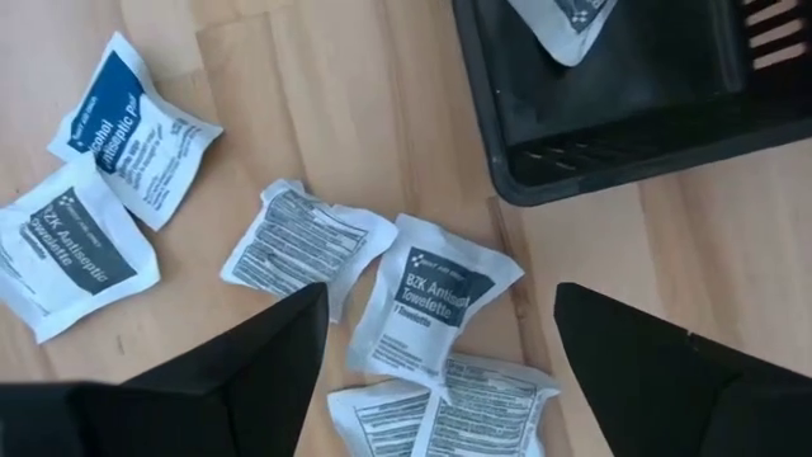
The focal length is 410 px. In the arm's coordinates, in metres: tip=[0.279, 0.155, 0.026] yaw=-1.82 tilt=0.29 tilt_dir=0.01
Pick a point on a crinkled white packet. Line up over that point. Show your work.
Crinkled white packet: at (78, 253)
Spot straight below the gripper: (446, 282)
Error right in the image ≈ -0.131 m
Error up in the image ≈ 0.010 m
Image right, in the arm's axes = (cos(yaw), sin(yaw)) = (cos(-1.82), sin(-1.82)) = (-0.247, -0.969)
Image up, in the arm's axes = (-sin(yaw), cos(yaw)) = (0.969, -0.247)
Move = error right × image right + error up × image up = -0.131 × (-0.247, -0.969) + 0.010 × (0.969, -0.247) = (0.042, 0.124) m
Goal = tip + move = (0.279, 0.155) + (0.042, 0.124) = (0.321, 0.279) m
Length of the move = √(0.042² + 0.124²) = 0.131 m
Lined up before moving (within 0.02 m)? 0.131 ≥ 0.02, so no
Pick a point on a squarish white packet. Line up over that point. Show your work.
Squarish white packet: at (147, 140)
Spot straight below the gripper: (446, 282)
Error right in the image ≈ -0.102 m
Error up in the image ≈ 0.049 m
Image right, in the arm's axes = (cos(yaw), sin(yaw)) = (cos(-1.82), sin(-1.82)) = (-0.247, -0.969)
Image up, in the arm's axes = (-sin(yaw), cos(yaw)) = (0.969, -0.247)
Move = error right × image right + error up × image up = -0.102 × (-0.247, -0.969) + 0.049 × (0.969, -0.247) = (0.073, 0.087) m
Goal = tip + move = (0.279, 0.155) + (0.073, 0.087) = (0.352, 0.242) m
Length of the move = √(0.073² + 0.087²) = 0.114 m
Lined up before moving (within 0.02 m)? 0.114 ≥ 0.02, so no
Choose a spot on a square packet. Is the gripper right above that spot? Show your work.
Square packet: at (565, 20)
Spot straight below the gripper: (446, 282)
Error right in the image ≈ 0.038 m
Error up in the image ≈ 0.085 m
Image right, in the arm's axes = (cos(yaw), sin(yaw)) = (cos(-1.82), sin(-1.82)) = (-0.247, -0.969)
Image up, in the arm's axes = (-sin(yaw), cos(yaw)) = (0.969, -0.247)
Move = error right × image right + error up × image up = 0.038 × (-0.247, -0.969) + 0.085 × (0.969, -0.247) = (0.073, -0.058) m
Goal = tip + move = (0.279, 0.155) + (0.073, -0.058) = (0.352, 0.097) m
Length of the move = √(0.073² + (-0.058)²) = 0.093 m
Lined up (within 0.02 m)? 0.093 ≥ 0.02, so no
